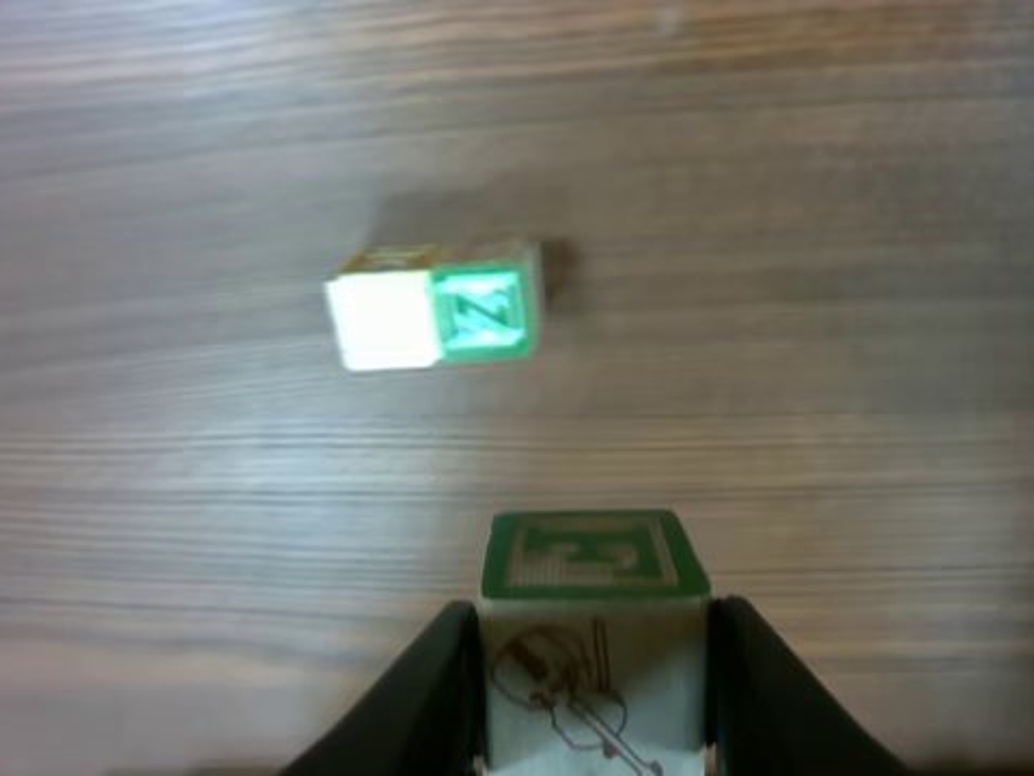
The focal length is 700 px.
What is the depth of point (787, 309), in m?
0.243
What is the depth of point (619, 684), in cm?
8.7
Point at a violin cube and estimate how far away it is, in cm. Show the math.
Location: (593, 578)
Edges: (483, 643), (705, 643)
Size in the image = 705 − 483 = 222 px
Actual size ≈ 2.7 cm
Depth = focal length × actual size / size in the image = 700 × 2.7 / 222 = 8.5 cm
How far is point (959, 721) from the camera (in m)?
0.341
